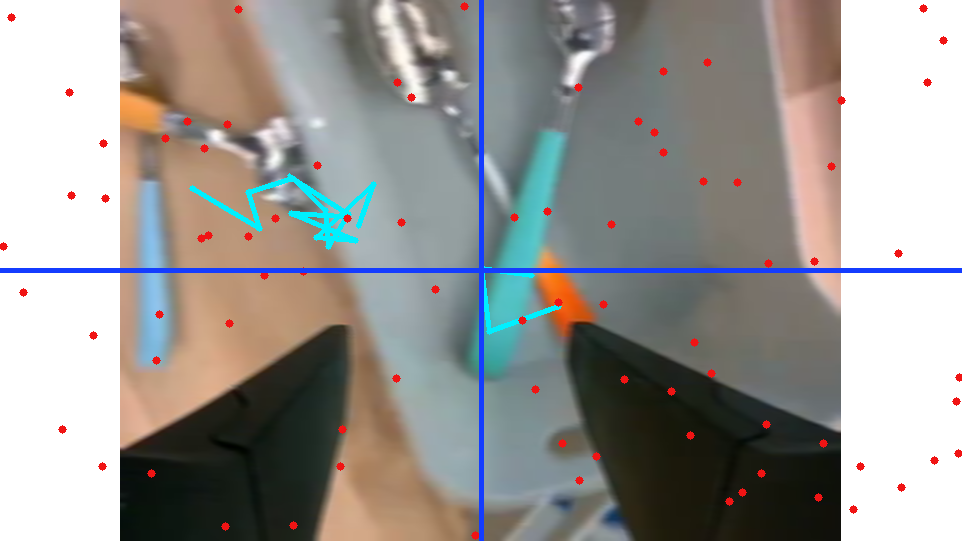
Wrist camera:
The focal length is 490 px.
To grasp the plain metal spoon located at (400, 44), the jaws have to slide left.
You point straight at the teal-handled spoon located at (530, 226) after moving 33 millimeters right and 1 millimeter up.
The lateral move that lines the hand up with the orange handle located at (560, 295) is 48 millimeters right.
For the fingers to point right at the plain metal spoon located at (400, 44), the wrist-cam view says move up.
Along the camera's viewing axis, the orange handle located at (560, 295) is 213 millimeters out.
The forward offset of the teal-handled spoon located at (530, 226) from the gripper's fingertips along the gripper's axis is 99 millimeters.
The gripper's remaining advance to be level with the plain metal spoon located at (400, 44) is 106 millimeters.
